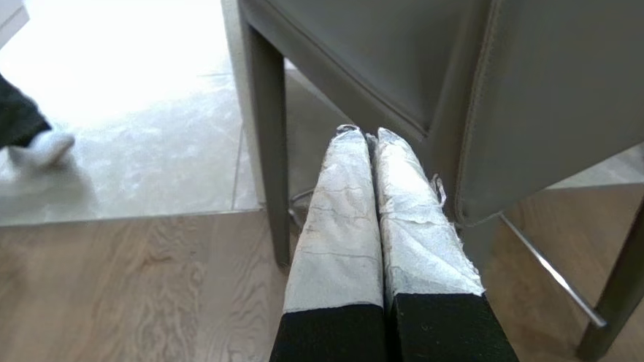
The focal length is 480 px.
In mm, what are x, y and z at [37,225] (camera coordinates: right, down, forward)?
(-635, 100, 1060)

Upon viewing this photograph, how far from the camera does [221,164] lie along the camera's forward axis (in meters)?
1.18

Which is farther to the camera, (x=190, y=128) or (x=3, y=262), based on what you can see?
(x=190, y=128)

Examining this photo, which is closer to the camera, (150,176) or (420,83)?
(420,83)

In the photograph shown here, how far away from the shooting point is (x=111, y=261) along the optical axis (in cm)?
97.9

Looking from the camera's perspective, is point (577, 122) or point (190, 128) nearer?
point (577, 122)

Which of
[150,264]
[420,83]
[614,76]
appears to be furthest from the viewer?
[150,264]

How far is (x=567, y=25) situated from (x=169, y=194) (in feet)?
3.32

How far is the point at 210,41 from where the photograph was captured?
5.444 feet

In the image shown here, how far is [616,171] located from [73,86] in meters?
1.55

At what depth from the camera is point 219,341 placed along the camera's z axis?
0.85 meters

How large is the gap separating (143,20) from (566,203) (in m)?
1.60

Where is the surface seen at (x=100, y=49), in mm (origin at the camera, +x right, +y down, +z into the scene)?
(-781, -465, 1661)

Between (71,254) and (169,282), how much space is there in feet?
0.77

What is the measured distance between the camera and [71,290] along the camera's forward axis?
931mm

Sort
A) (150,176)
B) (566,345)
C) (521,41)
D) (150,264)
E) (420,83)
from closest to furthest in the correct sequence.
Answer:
(521,41)
(420,83)
(566,345)
(150,264)
(150,176)

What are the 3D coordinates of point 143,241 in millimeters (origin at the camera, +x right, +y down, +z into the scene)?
(-379, 129, 1012)

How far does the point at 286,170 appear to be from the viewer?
0.77 metres

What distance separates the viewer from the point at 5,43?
68.13 inches

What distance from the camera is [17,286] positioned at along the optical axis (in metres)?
0.94

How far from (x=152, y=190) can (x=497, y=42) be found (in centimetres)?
102.7

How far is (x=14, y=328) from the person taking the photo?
0.88 metres

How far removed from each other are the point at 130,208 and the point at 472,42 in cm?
100.1
